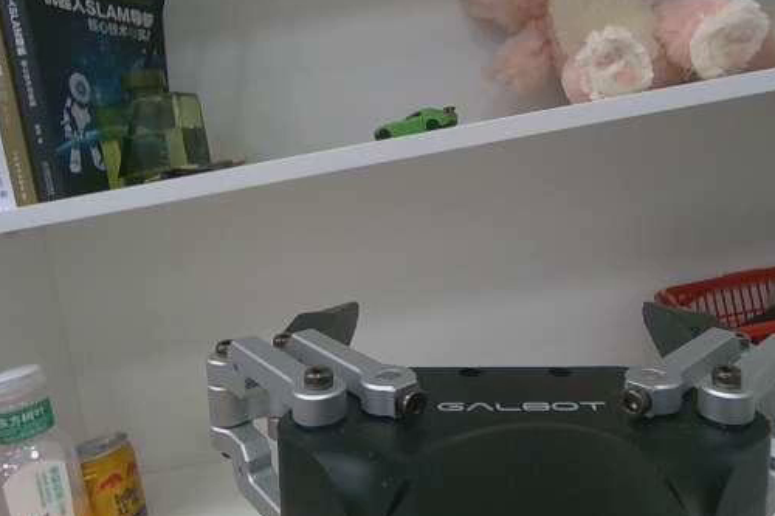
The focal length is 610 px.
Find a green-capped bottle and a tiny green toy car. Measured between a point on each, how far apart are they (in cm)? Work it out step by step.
Green-capped bottle: pixel (24, 476), depth ≈ 51.6 cm
Tiny green toy car: pixel (414, 120), depth ≈ 57.5 cm
Gap in the image plane ≈ 45.0 cm
Depth gap = 57.5 - 51.6 = 5.9 cm
Total distance = √(gap in the image plane² + depth gap²) = √(45.0² + 5.9²) = 45.4 cm
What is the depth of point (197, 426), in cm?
75.2
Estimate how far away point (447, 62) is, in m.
0.729
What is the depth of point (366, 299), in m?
0.745
